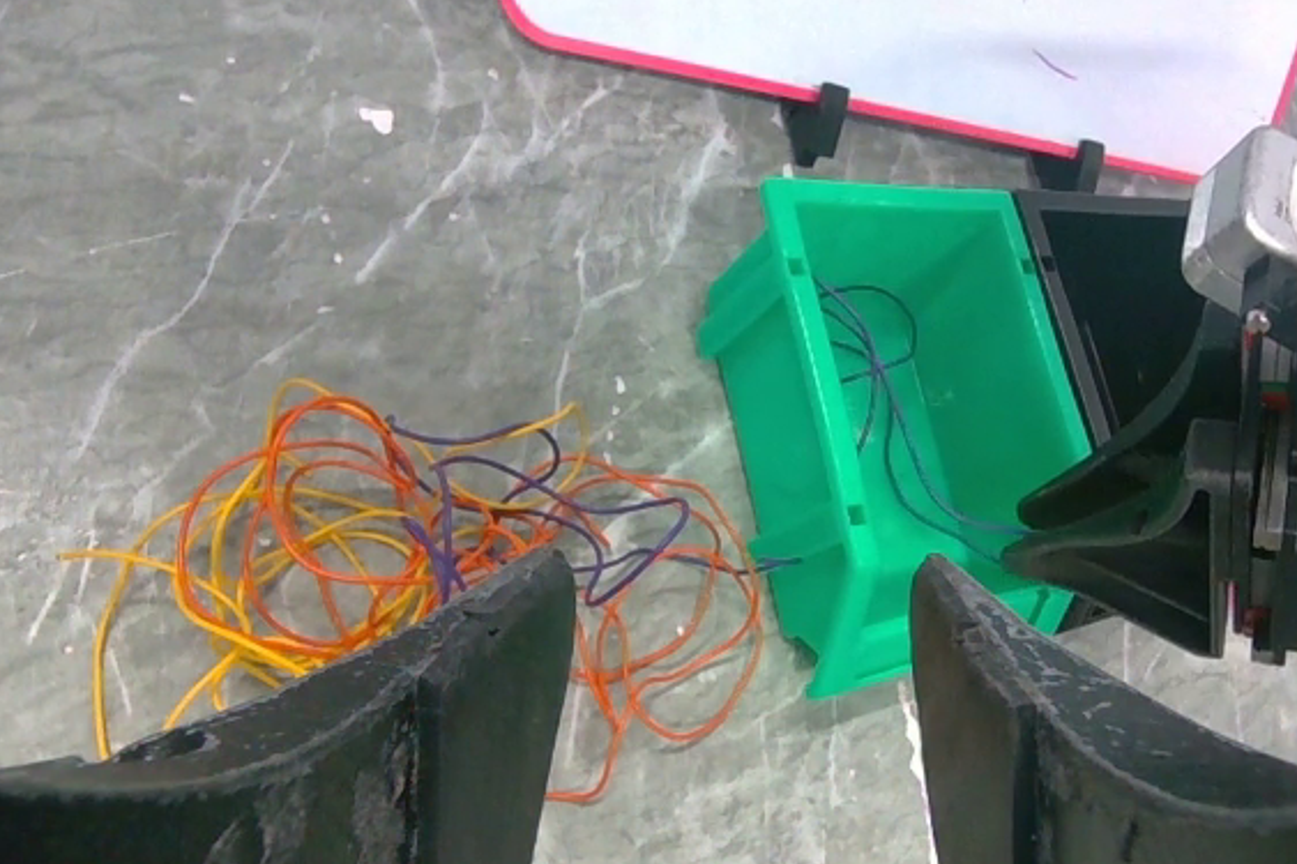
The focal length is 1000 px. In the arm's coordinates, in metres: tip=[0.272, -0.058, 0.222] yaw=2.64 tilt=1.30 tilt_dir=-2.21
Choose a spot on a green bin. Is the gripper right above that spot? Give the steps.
Green bin: pixel (929, 245)
Going straight down, the gripper lands at: (465, 713)
Error right in the image ≈ 0.155 m
Error up in the image ≈ 0.197 m
Image right, in the arm's axes = (cos(yaw), sin(yaw)) = (cos(2.64), sin(2.64)) = (-0.877, 0.481)
Image up, in the arm's axes = (-sin(yaw), cos(yaw)) = (-0.481, -0.877)
Move = error right * image right + error up * image up = 0.155 * (-0.877, 0.481) + 0.197 * (-0.481, -0.877) = (-0.231, -0.098) m
Goal = tip + move = (0.272, -0.058) + (-0.231, -0.098) = (0.041, -0.156) m
Length of the move = sqrt((-0.231)^2 + (-0.098)^2) = 0.251 m
Lined up (within 0.02 m)? 0.251 >= 0.02, so no
